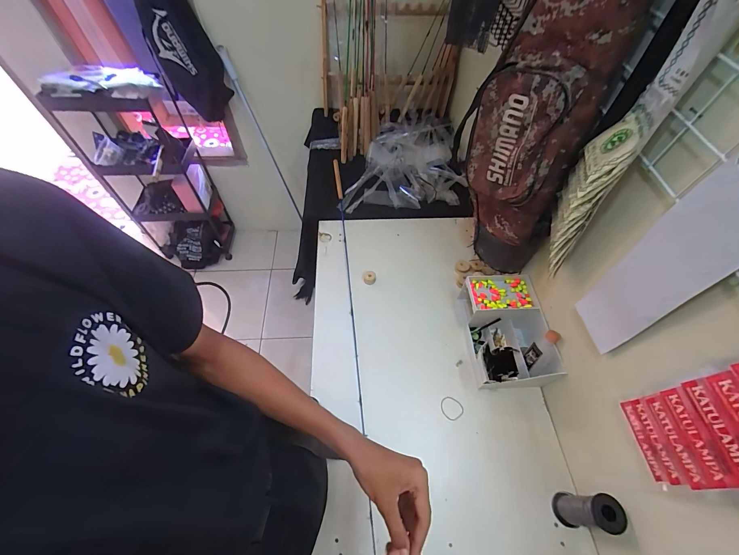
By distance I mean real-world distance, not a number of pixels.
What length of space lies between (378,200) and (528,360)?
1.974 feet

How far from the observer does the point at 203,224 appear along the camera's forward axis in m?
1.51

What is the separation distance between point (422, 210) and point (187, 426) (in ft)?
2.70

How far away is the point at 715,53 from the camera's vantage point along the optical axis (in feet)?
1.07

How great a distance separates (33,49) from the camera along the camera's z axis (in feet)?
3.40

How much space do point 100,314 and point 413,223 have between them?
0.80 meters

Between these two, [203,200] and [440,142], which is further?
[203,200]

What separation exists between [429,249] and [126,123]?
1307 millimetres

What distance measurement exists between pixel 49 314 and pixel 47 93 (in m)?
1.25

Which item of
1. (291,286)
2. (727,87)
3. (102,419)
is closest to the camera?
(102,419)

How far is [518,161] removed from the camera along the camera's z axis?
21.05 inches

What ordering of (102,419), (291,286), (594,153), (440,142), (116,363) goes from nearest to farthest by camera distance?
(102,419), (116,363), (594,153), (440,142), (291,286)

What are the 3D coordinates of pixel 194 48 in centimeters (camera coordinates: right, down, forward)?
(-57.6, -75.3, 102.5)

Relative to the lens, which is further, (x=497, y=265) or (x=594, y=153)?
(x=497, y=265)

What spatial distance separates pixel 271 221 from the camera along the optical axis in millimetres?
1727

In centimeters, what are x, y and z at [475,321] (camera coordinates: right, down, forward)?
(24.0, 10.0, 70.7)

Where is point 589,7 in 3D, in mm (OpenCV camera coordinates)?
(281, -345, 399)

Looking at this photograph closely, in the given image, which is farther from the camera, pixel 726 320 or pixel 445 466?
pixel 445 466

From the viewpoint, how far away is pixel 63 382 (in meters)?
0.19

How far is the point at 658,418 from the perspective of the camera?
0.39 meters

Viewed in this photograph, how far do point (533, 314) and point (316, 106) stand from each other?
1.07m

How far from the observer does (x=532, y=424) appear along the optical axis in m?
0.63

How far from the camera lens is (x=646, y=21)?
1.337 feet
